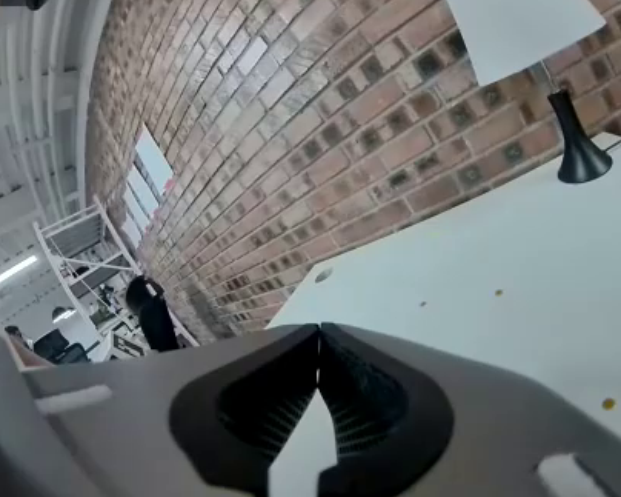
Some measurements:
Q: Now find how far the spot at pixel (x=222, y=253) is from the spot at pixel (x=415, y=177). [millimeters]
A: about 851 mm
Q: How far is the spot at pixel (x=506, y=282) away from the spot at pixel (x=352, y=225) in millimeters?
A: about 425 mm
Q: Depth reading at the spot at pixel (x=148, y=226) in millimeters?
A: about 1330 mm
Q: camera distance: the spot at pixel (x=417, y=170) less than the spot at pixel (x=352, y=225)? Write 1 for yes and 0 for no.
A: 1
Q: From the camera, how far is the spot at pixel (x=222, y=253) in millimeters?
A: about 1014 mm
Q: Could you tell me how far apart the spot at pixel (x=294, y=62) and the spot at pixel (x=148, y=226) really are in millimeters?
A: about 1378 mm
